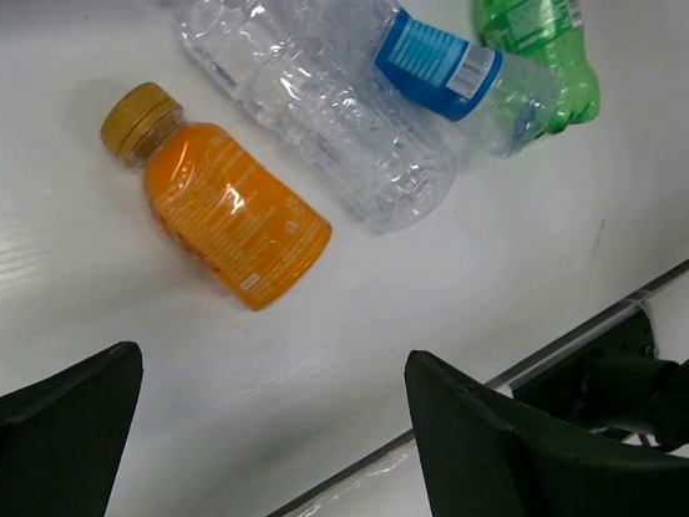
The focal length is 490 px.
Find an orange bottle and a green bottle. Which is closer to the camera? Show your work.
Orange bottle: pixel (222, 206), depth: about 22.4 cm
Green bottle: pixel (537, 30), depth: about 33.1 cm
Compare the depths: 22.4 < 33.1
Answer: orange bottle
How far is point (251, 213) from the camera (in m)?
0.226
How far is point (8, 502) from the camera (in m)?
0.083
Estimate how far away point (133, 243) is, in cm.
25.9
